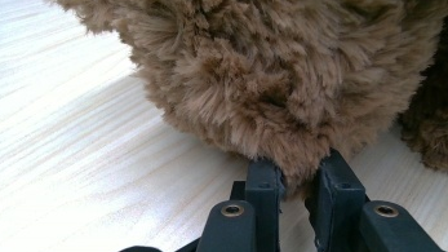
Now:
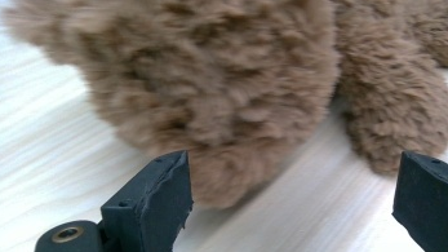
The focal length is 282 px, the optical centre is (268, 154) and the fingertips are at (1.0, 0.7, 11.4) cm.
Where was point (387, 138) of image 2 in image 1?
out of view
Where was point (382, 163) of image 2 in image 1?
[441, 157]
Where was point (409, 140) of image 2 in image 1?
out of view
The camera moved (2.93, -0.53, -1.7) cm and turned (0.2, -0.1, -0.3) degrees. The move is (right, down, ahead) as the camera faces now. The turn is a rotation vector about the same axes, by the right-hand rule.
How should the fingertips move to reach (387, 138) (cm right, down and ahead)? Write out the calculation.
In image 1: out of view, so can't triangulate
Depth ≈ 17.2 cm
Right of the camera = (x - centre x) · depth / focal length = (387 - 268) · 17.2 / 282 = 7.3 cm
Down from the camera = (y - centre y) · depth / focal length = (138 - 154) · 17.2 / 282 = -1.0 cm
Offset = (right, down, depth) - fingertips = (7.3, -1.0, 17.2) - (1.0, 0.7, 11.4) = (6.3, -1.7, 5.8) cm
Between the fingers? no
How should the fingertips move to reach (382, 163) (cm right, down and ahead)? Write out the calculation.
In image 1: (441, 157)
Lens distortion: small
Without the rotation = (441, 157) rotated by (-0.2, 0.1, 0.3) degrees = (442, 159)
Disparity in x = 442 - 382 = 60 px
Pixels from centre = 442 - 268 = 174 px
Depth = (focal length · move right - pixels from centre · move ahead) / disparity = (282 · 2.93 - 174 · (-1.7)) / 60 = (826.26 - (-295.8)) / 60 = 1122.06 / 60 = 18.7 cm
Right of the camera = (x - centre x) · depth / focal length = (382 - 268) · 18.7 / 282 = 7.6 cm
Down from the camera = (y - centre y) · depth / focal length = (163 - 154) · 18.7 / 282 = 0.6 cm
Offset = (right, down, depth) - fingertips = (7.6, 0.6, 18.7) - (1.0, 0.7, 11.4) = (6.6, -0.1, 7.3) cm
Between the fingers? no
